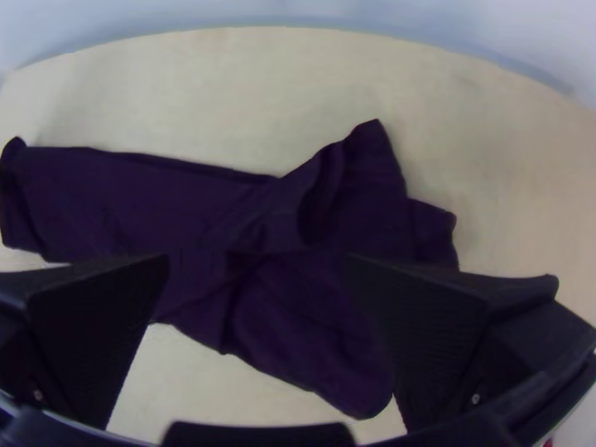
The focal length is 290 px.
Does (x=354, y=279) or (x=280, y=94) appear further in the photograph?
(x=280, y=94)

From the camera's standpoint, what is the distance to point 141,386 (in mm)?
258

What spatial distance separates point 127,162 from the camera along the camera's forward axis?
26.4 centimetres

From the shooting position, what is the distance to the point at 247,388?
0.25 meters

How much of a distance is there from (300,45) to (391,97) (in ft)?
0.38

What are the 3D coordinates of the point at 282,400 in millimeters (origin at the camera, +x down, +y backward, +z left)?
(179, -247, 9)

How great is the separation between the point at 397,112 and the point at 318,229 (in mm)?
142

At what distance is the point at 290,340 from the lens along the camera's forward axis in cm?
23.2

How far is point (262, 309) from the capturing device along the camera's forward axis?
0.24 meters

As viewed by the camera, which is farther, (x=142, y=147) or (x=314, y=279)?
(x=142, y=147)

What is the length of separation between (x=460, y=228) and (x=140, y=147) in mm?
348

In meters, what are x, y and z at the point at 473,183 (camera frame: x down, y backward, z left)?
(-0.034, -0.245, -0.179)

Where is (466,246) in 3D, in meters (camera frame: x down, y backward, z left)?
(0.027, -0.243, -0.165)

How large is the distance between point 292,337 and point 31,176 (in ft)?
1.31

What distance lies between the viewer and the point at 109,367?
0.06 meters

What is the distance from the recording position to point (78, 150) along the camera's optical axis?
0.27m

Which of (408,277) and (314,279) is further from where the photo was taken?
(314,279)

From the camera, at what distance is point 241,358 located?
9.34 inches

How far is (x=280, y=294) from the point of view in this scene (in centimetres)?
24.1

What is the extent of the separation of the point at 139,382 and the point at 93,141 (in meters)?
0.31

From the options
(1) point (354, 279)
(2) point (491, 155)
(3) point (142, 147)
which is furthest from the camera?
(3) point (142, 147)

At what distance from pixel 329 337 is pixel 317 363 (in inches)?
1.01

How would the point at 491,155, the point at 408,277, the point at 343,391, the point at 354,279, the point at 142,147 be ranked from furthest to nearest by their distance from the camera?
the point at 142,147 → the point at 491,155 → the point at 343,391 → the point at 354,279 → the point at 408,277
